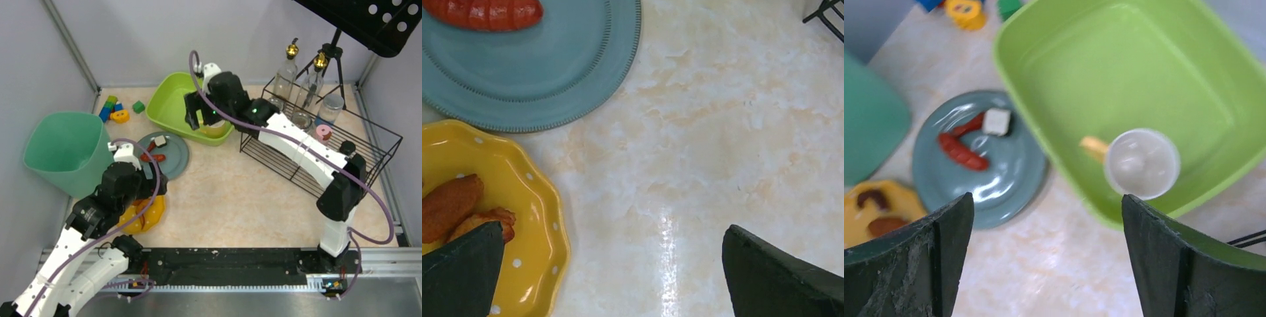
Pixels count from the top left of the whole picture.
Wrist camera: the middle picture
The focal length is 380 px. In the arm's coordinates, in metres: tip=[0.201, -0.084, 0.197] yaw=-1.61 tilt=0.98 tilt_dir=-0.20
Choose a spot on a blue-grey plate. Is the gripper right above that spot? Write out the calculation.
Blue-grey plate: at (521, 71)
Where the gripper would land: (560, 227)
Gap right in the image ~ -0.035 m
Gap up in the image ~ 0.131 m
Image right, in the arm's axes = (cos(yaw), sin(yaw)) = (cos(-1.61), sin(-1.61)) = (-0.039, -0.999)
Image up, in the arm's axes = (-sin(yaw), cos(yaw)) = (0.999, -0.039)
Move = gap right * image right + gap up * image up = -0.035 * (-0.039, -0.999) + 0.131 * (0.999, -0.039) = (0.132, 0.030) m
New position = tip + move = (0.201, -0.084) + (0.132, 0.030) = (0.333, -0.054) m
Length of the move = sqrt(0.132**2 + 0.030**2) = 0.135 m
Lined up (within 0.02 m)? 0.135 >= 0.02, so no
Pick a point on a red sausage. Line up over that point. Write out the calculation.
Red sausage: at (481, 6)
Where the gripper would land: (560, 227)
Gap right in the image ~ -0.067 m
Gap up in the image ~ 0.171 m
Image right, in the arm's axes = (cos(yaw), sin(yaw)) = (cos(-1.61), sin(-1.61)) = (-0.039, -0.999)
Image up, in the arm's axes = (-sin(yaw), cos(yaw)) = (0.999, -0.039)
Move = gap right * image right + gap up * image up = -0.067 * (-0.039, -0.999) + 0.171 * (0.999, -0.039) = (0.173, 0.060) m
New position = tip + move = (0.201, -0.084) + (0.173, 0.060) = (0.374, -0.024) m
Length of the move = sqrt(0.173**2 + 0.060**2) = 0.183 m
Lined up before moving (within 0.02 m)? 0.183 >= 0.02, so no
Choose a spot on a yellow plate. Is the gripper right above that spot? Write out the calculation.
Yellow plate: at (529, 203)
Where the gripper would land: (560, 227)
Gap right in the image ~ -0.025 m
Gap up in the image ~ 0.020 m
Image right, in the arm's axes = (cos(yaw), sin(yaw)) = (cos(-1.61), sin(-1.61)) = (-0.039, -0.999)
Image up, in the arm's axes = (-sin(yaw), cos(yaw)) = (0.999, -0.039)
Move = gap right * image right + gap up * image up = -0.025 * (-0.039, -0.999) + 0.020 * (0.999, -0.039) = (0.021, 0.024) m
New position = tip + move = (0.201, -0.084) + (0.021, 0.024) = (0.222, -0.060) m
Length of the move = sqrt(0.021**2 + 0.024**2) = 0.032 m
Lined up (within 0.02 m)? 0.032 >= 0.02, so no
